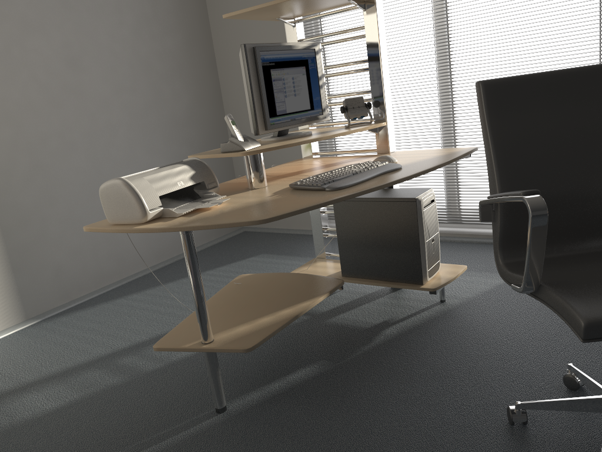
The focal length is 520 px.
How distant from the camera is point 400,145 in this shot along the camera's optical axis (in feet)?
11.7

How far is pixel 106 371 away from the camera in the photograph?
2348mm

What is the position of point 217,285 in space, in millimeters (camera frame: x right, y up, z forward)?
(-519, -372, 3250)

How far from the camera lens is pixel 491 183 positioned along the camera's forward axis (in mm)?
1579

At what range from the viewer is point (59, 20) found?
123 inches

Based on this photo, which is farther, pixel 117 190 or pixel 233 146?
pixel 233 146

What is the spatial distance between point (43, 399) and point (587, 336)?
2048 millimetres

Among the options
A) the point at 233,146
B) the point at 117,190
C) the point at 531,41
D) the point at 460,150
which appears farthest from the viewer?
the point at 531,41

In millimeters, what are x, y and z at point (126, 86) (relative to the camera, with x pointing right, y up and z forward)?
(-1184, 941, 3530)

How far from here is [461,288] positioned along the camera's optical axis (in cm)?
270

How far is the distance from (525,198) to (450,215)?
233 centimetres

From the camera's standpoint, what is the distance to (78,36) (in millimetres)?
3238

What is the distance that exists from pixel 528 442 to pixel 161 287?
2.42 metres

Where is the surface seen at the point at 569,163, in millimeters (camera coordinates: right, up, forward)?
(788, 182, 1531)

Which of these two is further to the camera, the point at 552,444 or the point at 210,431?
the point at 210,431

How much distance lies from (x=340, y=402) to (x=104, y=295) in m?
2.07

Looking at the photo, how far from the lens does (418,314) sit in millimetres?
2472

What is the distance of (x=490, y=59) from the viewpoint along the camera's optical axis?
3092 mm

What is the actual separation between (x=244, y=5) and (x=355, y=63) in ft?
5.51

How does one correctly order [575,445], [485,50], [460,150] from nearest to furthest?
[575,445], [460,150], [485,50]

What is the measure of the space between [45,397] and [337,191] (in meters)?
1.51

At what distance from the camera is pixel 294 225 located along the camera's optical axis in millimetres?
4219

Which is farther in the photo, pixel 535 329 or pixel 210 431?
pixel 535 329
